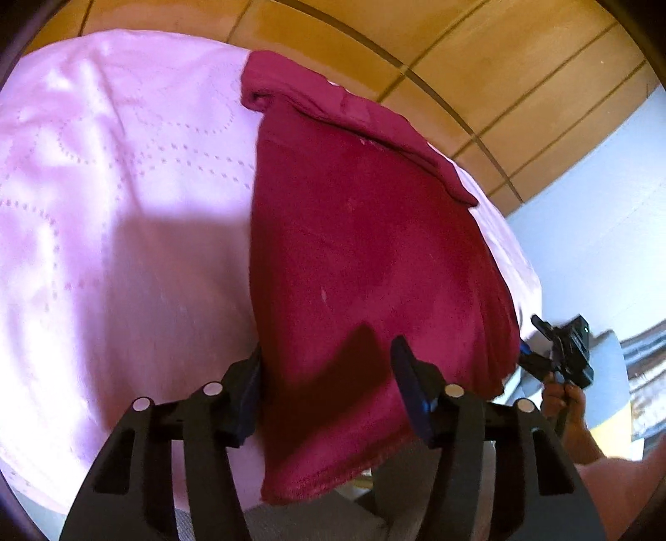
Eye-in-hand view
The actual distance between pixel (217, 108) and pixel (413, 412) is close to 0.276 m.
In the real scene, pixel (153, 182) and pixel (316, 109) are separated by 0.198 m, point to point.
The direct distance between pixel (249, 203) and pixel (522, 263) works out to 0.914 m.
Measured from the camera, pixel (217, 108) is 0.188 m away.
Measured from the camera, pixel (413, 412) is 0.081 m away.
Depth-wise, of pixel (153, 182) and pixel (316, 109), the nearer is pixel (153, 182).
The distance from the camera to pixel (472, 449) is 0.049 m.
